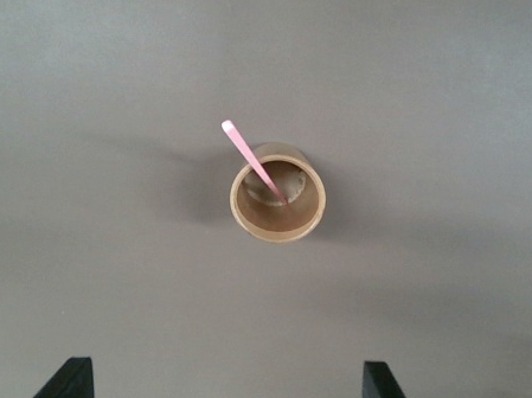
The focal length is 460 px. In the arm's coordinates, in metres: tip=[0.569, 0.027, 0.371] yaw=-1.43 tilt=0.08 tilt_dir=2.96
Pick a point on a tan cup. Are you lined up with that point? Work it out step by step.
Tan cup: pixel (271, 220)
Spot straight below the gripper: (257, 198)
Offset right in the picture: about 0.016 m
Offset up in the picture: about -0.014 m
Picture right, in the arm's axes = (cos(yaw), sin(yaw)) = (cos(-1.43), sin(-1.43)) = (0.140, -0.990)
Picture up, in the arm's axes = (-sin(yaw), cos(yaw)) = (0.990, 0.140)
Move = offset right * picture right + offset up * picture up = 0.016 * (0.140, -0.990) + (-0.014) * (0.990, 0.140) = (-0.012, -0.018) m
New position = tip + move = (0.569, 0.027) + (-0.012, -0.018) = (0.557, 0.009) m
Distance to move = sqrt((-0.012)^2 + (-0.018)^2) = 0.022 m
Lined up (within 0.02 m)? 0.022 >= 0.02, so no
